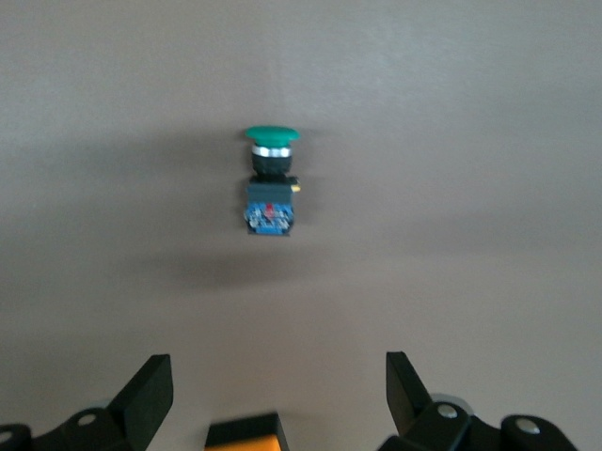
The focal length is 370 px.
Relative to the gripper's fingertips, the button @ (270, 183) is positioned 0.5 inches to the left, 3.1 inches up and 4.2 inches forward.
